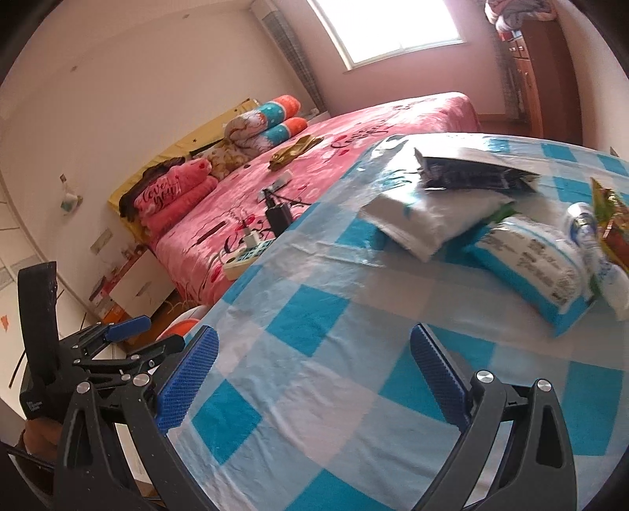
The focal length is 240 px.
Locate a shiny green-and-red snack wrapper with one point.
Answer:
(609, 220)

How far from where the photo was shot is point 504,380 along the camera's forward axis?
93 millimetres

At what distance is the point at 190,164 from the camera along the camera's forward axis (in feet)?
4.996

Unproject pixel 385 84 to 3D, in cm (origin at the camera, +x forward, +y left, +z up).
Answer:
(209.1, -76.0, 194.6)

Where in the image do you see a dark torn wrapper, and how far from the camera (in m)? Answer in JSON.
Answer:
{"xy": [472, 173], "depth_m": 0.177}

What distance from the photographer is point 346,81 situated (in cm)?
230.5

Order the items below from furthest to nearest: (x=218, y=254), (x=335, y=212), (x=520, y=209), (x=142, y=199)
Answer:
(x=142, y=199)
(x=218, y=254)
(x=335, y=212)
(x=520, y=209)

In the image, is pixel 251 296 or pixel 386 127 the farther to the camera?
pixel 386 127

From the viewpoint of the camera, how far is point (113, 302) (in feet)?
4.492

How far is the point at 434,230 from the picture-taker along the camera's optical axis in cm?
14.9

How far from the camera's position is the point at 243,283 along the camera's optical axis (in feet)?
0.835

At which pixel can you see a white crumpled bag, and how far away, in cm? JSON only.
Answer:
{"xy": [433, 220], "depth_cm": 15.4}

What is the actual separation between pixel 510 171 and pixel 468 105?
1433 mm

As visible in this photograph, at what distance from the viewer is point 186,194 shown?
1518 mm

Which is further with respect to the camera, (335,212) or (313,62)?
(313,62)

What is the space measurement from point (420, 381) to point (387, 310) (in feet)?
0.196

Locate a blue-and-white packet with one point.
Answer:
(539, 267)

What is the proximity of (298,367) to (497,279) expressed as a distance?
0.158 meters

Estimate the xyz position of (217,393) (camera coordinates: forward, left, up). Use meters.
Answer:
(0.169, 0.083, -0.112)

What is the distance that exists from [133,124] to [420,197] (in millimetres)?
2537

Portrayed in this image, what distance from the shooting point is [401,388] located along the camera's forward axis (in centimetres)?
12.2
